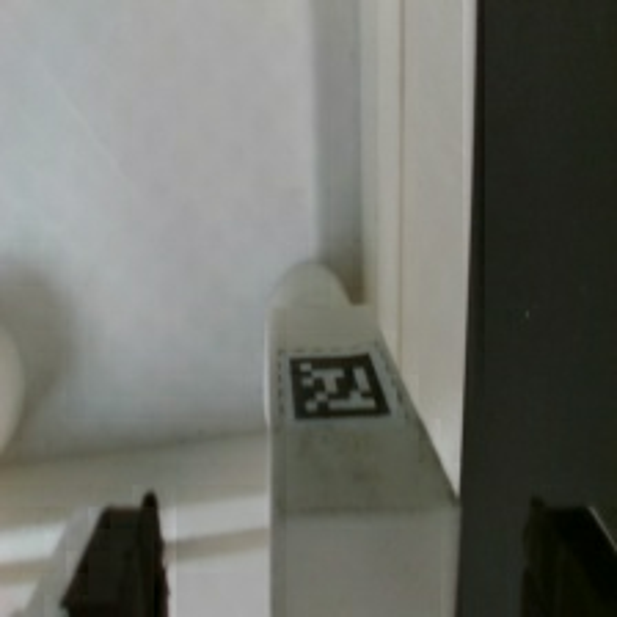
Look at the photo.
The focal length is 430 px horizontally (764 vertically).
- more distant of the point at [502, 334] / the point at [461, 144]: the point at [502, 334]
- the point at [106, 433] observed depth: 150 mm
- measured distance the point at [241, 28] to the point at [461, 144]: 70 mm
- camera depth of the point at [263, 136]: 143 mm
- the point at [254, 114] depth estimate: 142 mm
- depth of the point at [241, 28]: 137 mm
